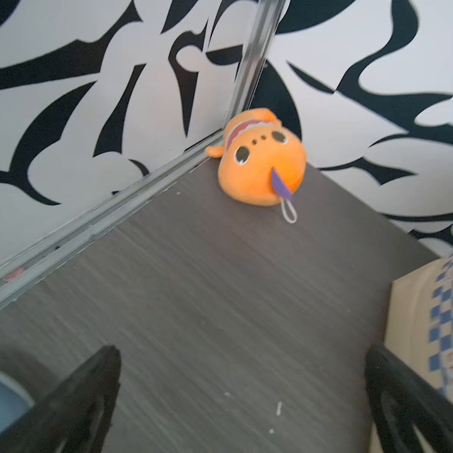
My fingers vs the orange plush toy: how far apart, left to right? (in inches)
1.2 inches to the right.

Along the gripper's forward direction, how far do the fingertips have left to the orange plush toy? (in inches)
9.8 inches.

